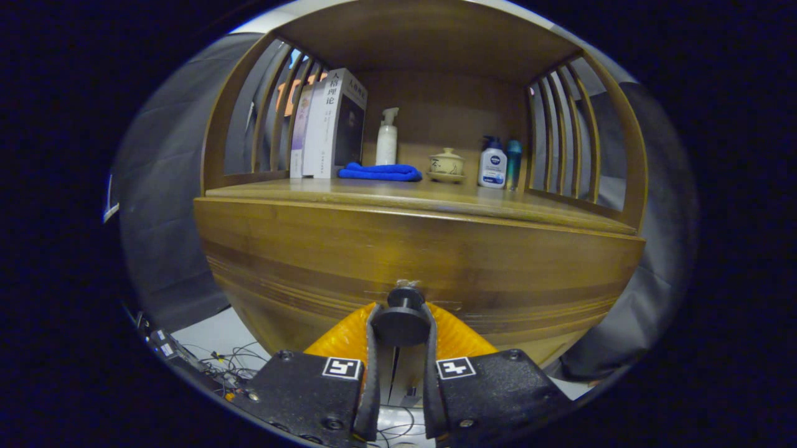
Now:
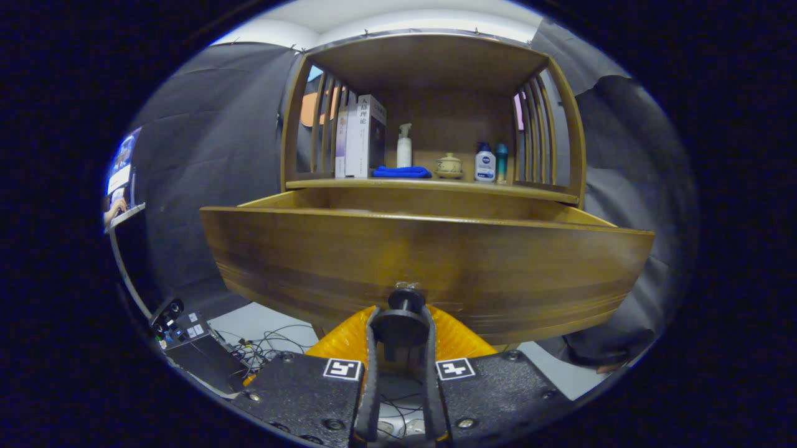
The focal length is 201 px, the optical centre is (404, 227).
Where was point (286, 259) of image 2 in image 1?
moved
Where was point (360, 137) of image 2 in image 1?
[324, 122]
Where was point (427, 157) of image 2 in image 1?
[417, 152]
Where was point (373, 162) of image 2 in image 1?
[340, 158]
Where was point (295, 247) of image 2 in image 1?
moved
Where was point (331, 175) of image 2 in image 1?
[284, 175]
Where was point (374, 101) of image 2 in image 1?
[350, 76]
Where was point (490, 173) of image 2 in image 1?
[500, 177]
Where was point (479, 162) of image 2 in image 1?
[485, 162]
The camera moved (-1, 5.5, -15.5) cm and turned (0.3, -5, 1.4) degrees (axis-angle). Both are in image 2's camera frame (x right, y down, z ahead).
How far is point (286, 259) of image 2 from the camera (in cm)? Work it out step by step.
Same point in image 1: it moved, so can't triangulate
Depth by eye: about 14.2 cm
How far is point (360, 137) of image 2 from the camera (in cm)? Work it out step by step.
Same point in image 1: (324, 122)
Lens distortion: too large to triangulate
Depth by eye: about 46.0 cm
